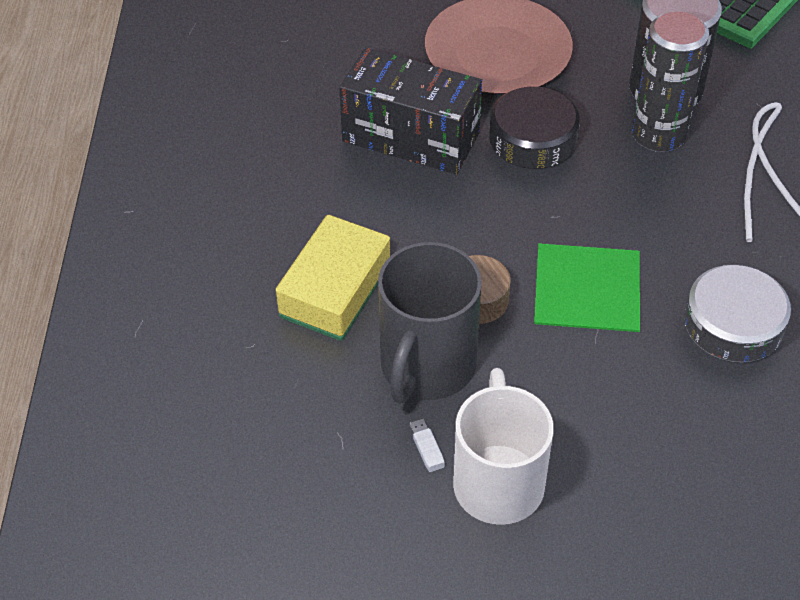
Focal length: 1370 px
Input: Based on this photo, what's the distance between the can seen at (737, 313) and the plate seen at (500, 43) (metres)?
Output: approx. 0.42 m
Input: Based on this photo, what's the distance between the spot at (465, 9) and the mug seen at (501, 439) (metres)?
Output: approx. 0.53 m
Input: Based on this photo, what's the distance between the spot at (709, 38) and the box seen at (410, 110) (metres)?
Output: approx. 0.29 m
